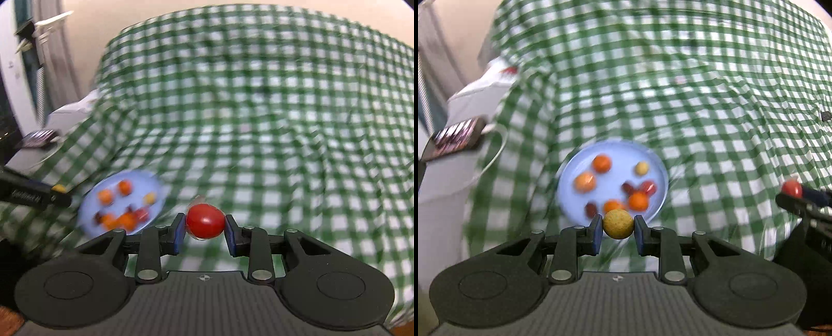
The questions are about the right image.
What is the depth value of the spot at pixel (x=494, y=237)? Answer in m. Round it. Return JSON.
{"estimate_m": 0.21}

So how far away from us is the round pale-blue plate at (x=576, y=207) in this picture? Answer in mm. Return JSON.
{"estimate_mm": 340}

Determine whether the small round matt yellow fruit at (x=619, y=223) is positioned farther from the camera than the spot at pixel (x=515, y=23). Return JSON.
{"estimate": false}

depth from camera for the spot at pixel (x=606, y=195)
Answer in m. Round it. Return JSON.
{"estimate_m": 0.36}

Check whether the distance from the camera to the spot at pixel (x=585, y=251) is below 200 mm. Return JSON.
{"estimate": true}

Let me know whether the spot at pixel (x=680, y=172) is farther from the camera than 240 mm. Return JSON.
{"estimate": true}

